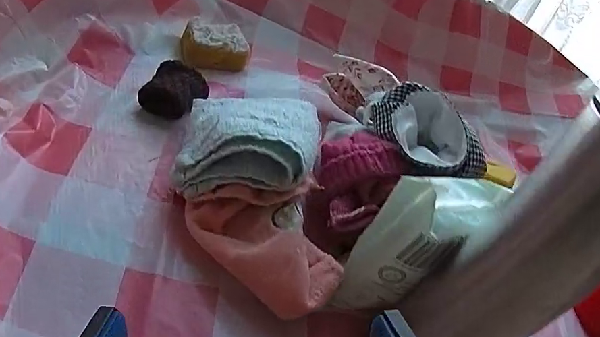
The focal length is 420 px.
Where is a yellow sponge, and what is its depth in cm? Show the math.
Location: (216, 44)
Edge pixels: (179, 40), (251, 51)
Apparent size = √((251 - 179)² + (51 - 40)²) = 73 px
Real size ≈ 7.2 cm
Distance = focal length · real size / apparent size = 420 · 7.2 / 73 = 41.4 cm
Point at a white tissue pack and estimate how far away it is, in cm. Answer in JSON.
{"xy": [410, 259], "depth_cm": 20.1}
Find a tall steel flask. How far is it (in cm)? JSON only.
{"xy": [579, 225], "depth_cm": 12.2}
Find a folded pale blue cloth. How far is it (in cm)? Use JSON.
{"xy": [248, 137], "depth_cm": 23.6}
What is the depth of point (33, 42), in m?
0.277
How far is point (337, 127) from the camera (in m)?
0.357
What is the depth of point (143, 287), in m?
0.228
